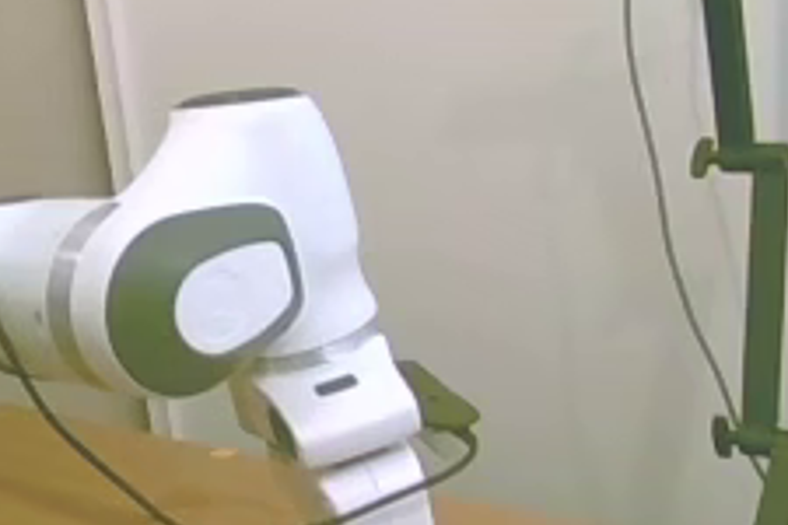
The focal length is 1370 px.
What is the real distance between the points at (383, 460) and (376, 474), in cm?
0.8
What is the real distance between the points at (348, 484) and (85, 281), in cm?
16.0
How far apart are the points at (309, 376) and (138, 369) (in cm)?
11.0
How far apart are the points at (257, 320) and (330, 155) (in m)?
0.102
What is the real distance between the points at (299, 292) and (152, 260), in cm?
8.2
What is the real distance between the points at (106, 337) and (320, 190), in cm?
13.7
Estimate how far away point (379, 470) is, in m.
0.659
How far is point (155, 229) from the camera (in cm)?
61.9
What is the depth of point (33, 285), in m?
0.659
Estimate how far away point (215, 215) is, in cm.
63.2
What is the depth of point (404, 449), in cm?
66.5
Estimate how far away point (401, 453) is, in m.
0.664
